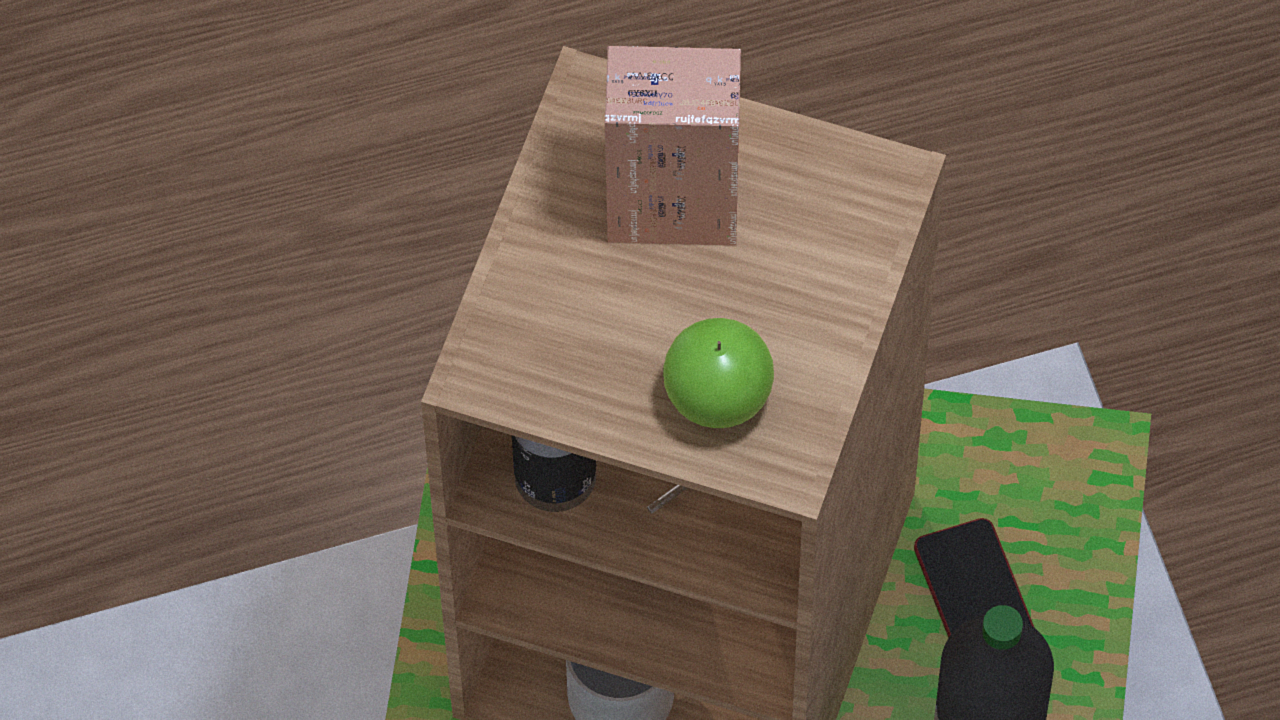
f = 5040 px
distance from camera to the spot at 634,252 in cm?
369
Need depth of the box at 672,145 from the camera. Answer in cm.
357
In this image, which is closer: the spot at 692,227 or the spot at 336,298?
spot at 692,227
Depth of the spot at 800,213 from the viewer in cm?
371
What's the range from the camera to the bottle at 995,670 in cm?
386
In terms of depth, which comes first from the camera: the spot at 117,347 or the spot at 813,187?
spot at 813,187
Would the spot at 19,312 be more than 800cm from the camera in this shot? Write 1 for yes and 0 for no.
0
